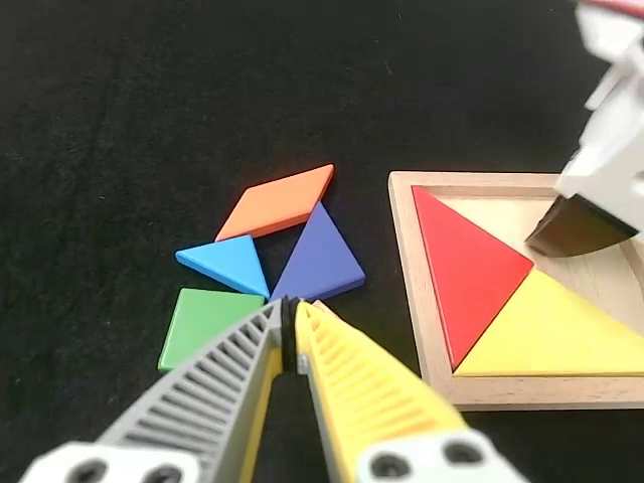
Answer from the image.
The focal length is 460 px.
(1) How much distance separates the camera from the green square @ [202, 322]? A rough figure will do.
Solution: ~17 cm.
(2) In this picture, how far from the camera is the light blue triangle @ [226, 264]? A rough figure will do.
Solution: ~19 cm.
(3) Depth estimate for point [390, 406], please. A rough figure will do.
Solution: ~9 cm.
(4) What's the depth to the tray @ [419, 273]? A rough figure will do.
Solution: ~20 cm.
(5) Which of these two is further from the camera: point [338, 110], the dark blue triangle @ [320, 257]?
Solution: Point [338, 110].
